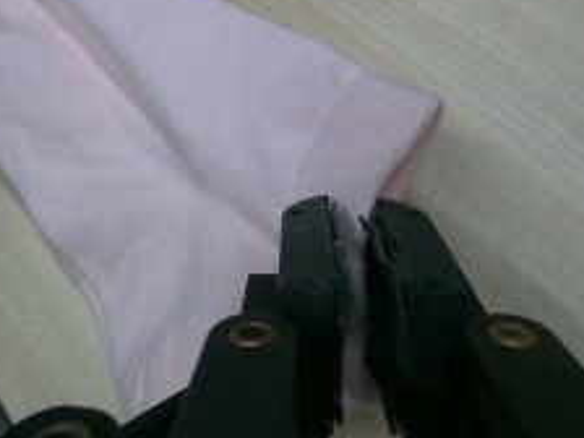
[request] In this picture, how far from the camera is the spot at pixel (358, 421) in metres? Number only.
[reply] 0.124
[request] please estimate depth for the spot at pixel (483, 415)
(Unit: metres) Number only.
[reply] 0.063
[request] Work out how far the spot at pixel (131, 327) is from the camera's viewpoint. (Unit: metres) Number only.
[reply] 0.120
